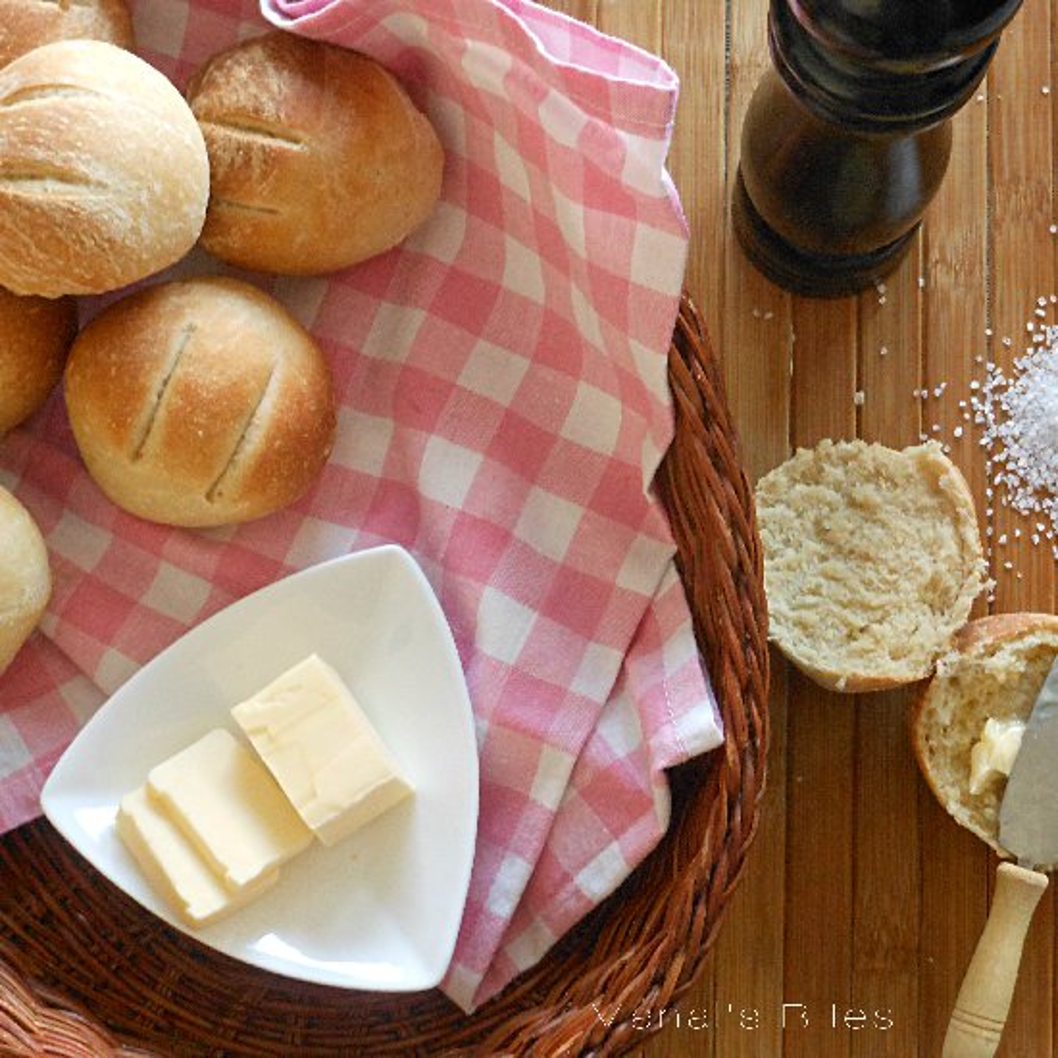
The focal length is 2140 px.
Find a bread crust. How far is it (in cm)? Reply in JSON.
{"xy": [201, 403], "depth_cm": 56.5}
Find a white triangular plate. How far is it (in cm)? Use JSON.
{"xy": [376, 866], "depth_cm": 59.6}
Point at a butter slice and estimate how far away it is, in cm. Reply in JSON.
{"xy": [322, 749], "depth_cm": 58.1}
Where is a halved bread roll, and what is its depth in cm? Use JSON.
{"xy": [868, 560], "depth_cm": 61.5}
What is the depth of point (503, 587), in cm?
60.2
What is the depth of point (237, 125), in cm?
57.1
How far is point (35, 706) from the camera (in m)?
0.602
